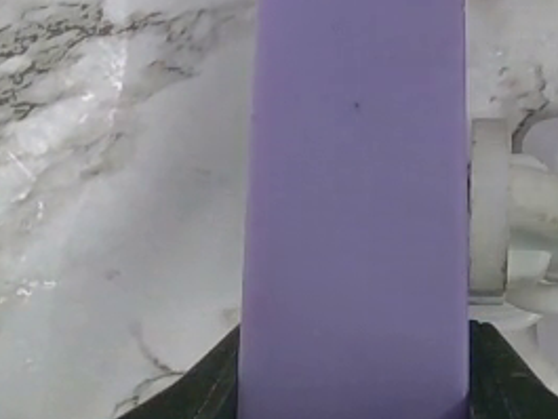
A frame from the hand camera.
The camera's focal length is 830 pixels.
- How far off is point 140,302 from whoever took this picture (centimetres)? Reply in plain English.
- Relative to the camera, point 140,302 sits at a depth of 24.7 centimetres.
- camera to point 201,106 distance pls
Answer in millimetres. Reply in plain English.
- Point 201,106 has a depth from the camera of 239 millimetres.
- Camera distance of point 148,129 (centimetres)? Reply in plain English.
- In camera coordinates, point 148,129 has a depth of 23.9 centimetres.
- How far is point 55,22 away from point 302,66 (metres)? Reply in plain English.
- Taking depth into account, point 55,22 and point 302,66 are 0.132 metres apart.
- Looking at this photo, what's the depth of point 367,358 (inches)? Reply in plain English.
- The z-distance from the camera to point 367,358 is 4.3 inches.
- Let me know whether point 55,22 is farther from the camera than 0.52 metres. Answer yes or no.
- No.
